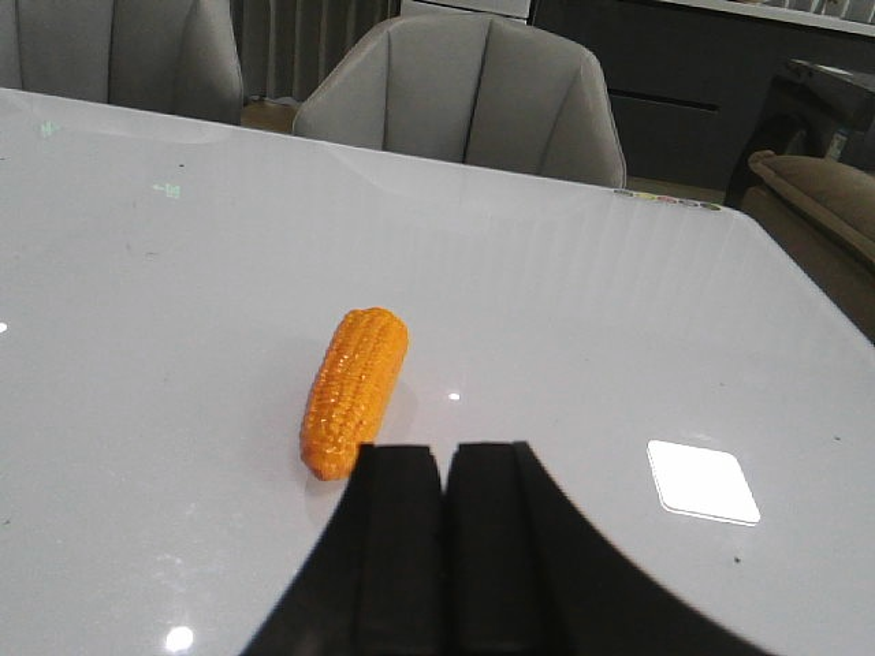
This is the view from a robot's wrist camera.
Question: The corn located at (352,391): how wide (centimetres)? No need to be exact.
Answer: 4cm

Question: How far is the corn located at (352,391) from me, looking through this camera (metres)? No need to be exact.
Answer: 0.36m

